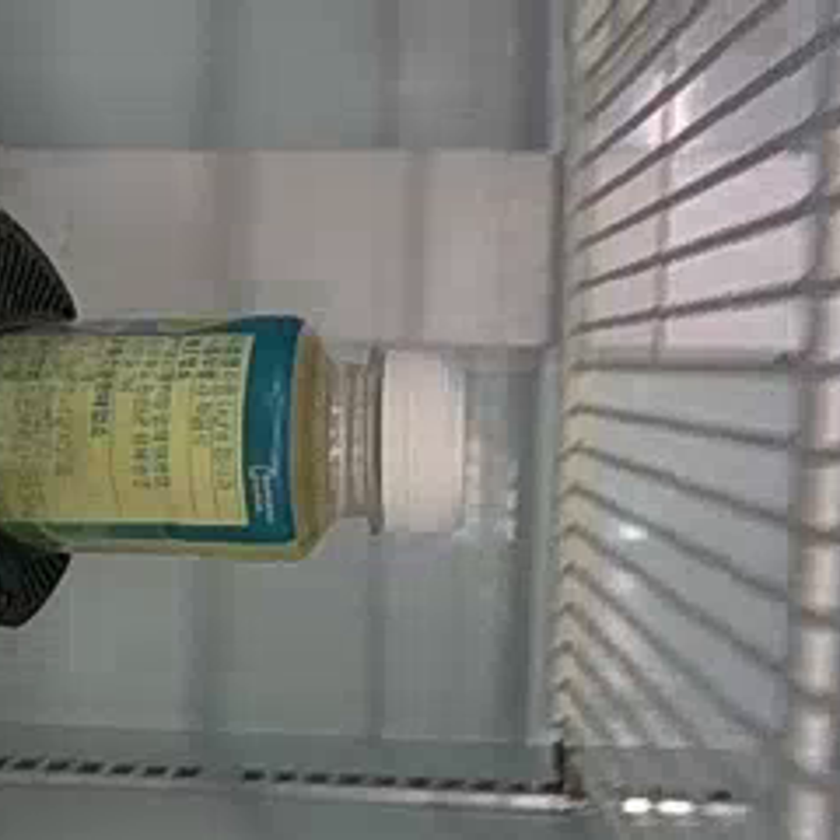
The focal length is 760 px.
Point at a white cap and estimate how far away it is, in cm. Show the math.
Position in the image: (425, 379)
Edge pixels: (423, 351), (423, 530)
Span in pixels = 530 - 351 = 179 px
Real span ~ 3.7 cm
Distance from the camera = focal length * real span / span in pixels = 760 * 3.7 / 179 = 15.7 cm
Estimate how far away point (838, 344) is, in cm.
15.5
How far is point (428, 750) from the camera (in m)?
0.354
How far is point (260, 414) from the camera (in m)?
0.147
